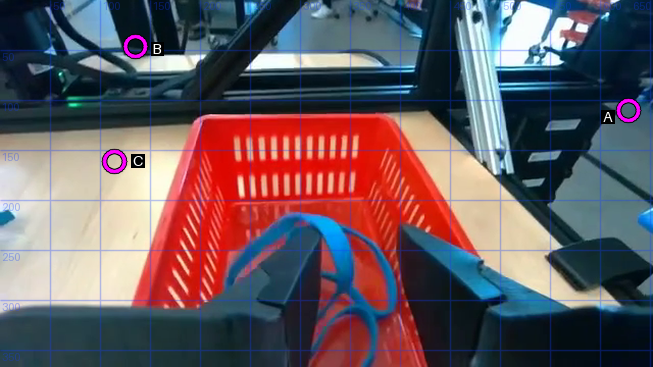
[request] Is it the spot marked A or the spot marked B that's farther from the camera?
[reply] the spot marked A
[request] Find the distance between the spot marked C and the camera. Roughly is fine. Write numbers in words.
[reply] twenty-four centimetres
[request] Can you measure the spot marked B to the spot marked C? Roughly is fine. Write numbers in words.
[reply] seventy-eight centimetres
